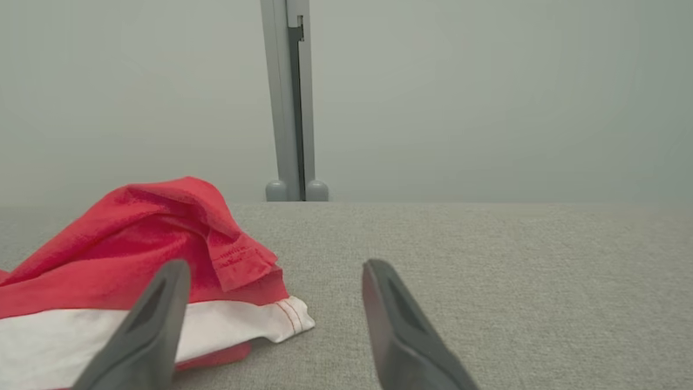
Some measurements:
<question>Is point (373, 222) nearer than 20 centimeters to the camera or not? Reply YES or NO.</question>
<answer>NO</answer>
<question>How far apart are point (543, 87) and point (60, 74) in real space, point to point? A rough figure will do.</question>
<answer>Straight line: 77 centimeters.</answer>
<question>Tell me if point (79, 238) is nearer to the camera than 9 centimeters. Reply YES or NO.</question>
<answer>NO</answer>
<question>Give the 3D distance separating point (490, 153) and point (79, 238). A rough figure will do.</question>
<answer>Straight line: 65 centimeters.</answer>
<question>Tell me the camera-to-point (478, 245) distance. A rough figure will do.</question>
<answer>That's 37 centimeters.</answer>
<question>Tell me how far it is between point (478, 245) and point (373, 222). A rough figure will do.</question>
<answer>It comes to 9 centimeters.</answer>
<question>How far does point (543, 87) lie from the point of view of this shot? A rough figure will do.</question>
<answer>Depth: 69 centimeters.</answer>
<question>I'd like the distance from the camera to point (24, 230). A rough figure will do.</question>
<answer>It's roughly 38 centimeters from the lens.</answer>
